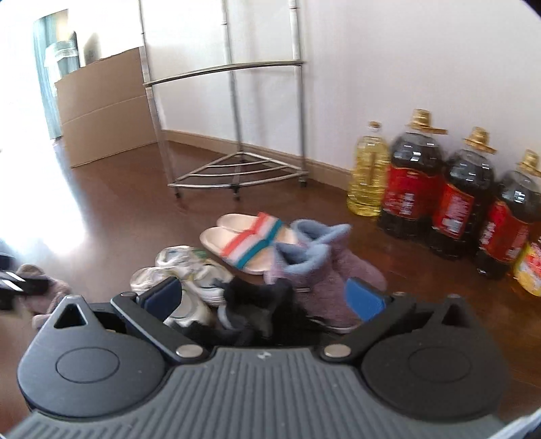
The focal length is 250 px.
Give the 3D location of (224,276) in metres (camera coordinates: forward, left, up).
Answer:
(0.542, 0.096, -0.120)

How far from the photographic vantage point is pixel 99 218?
2.804 feet

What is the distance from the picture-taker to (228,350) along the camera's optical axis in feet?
0.19

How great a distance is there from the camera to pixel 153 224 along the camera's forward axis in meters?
0.80

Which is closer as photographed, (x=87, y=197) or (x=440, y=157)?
(x=440, y=157)

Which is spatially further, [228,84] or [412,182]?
[228,84]

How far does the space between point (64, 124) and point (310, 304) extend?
6.303 feet

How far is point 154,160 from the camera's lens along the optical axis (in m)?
1.26

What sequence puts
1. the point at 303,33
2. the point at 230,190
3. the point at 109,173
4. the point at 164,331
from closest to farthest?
1. the point at 164,331
2. the point at 303,33
3. the point at 230,190
4. the point at 109,173

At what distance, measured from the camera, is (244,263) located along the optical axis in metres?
0.60

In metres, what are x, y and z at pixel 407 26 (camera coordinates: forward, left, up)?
(0.442, -0.370, 0.519)

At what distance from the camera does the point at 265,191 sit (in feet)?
2.94

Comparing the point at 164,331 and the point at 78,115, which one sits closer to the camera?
the point at 164,331

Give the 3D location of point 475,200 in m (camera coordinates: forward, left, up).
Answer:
(0.445, -0.487, 0.050)

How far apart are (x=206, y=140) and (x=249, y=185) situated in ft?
1.79

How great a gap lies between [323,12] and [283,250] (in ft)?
2.33

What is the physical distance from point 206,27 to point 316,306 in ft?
3.86

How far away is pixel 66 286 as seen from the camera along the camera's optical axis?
0.53 m

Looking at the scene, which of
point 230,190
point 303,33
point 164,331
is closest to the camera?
point 164,331

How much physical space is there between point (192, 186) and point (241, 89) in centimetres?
44.8

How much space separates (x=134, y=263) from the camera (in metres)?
0.65

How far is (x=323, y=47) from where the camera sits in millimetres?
637

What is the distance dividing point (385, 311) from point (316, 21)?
84.1cm
